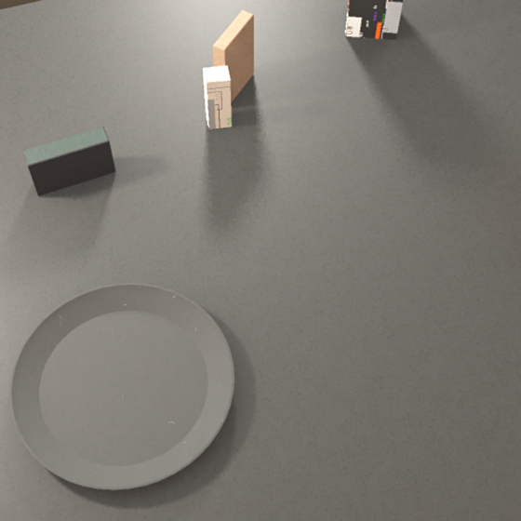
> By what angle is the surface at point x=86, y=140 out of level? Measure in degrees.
Roughly 0°.
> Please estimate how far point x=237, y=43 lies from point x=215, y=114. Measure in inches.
Roughly 2.6 in.
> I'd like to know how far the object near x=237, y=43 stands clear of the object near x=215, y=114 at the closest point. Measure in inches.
Roughly 0.2 in.
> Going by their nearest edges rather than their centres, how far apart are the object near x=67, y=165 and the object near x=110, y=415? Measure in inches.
Roughly 4.6 in.
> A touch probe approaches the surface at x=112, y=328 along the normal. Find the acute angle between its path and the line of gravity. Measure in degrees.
Roughly 0°.
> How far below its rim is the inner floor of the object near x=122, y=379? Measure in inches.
Roughly 0.4 in.
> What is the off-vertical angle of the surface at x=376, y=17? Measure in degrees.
Roughly 0°.
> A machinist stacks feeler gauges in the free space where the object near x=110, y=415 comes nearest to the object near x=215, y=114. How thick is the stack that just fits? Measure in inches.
Roughly 7.1 in.
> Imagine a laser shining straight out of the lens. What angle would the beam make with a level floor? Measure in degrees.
Roughly 58°.
